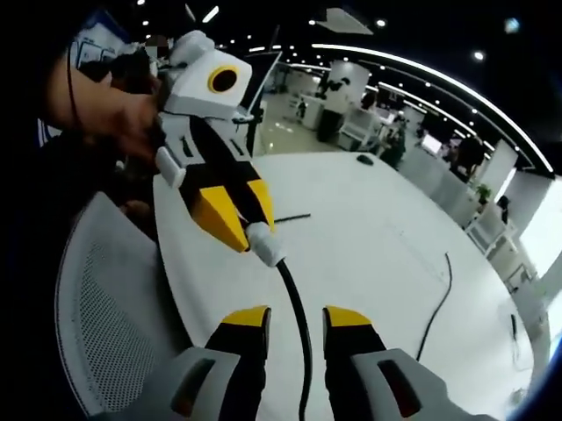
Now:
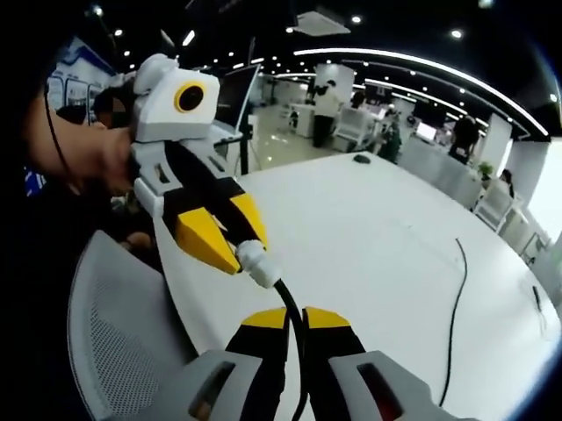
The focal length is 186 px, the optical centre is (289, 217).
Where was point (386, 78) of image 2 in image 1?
[400, 85]
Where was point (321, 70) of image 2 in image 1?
[337, 66]
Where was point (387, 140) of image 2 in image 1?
[392, 146]
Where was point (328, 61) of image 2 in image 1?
[345, 59]
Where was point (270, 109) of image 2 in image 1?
[280, 96]
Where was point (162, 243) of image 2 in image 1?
[159, 213]
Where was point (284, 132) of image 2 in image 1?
[291, 121]
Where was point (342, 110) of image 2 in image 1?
[351, 109]
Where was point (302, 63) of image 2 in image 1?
[318, 56]
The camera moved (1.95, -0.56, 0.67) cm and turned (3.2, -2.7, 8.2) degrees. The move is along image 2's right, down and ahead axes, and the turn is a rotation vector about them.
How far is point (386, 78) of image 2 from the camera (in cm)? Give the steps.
Same point in image 1: (400, 85)
Lens distortion: too large to triangulate
Depth by eye ≈ 396.3 cm
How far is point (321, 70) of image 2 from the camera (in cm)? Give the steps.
Same point in image 1: (337, 66)
Lens distortion: too large to triangulate
Depth by eye ≈ 417.3 cm
